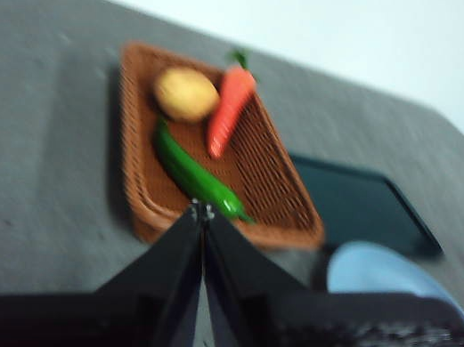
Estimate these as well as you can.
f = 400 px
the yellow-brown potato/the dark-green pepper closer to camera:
The dark-green pepper.
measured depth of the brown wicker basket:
43.1 cm.
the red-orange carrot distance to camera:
51.4 cm.
